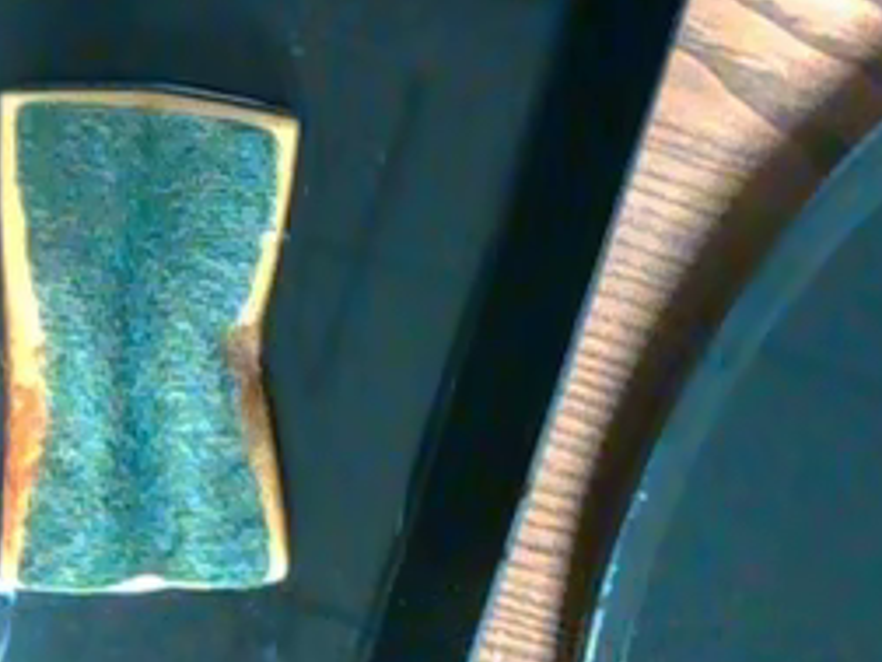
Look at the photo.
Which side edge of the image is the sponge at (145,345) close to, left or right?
Left

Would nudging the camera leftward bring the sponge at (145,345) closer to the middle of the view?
Yes

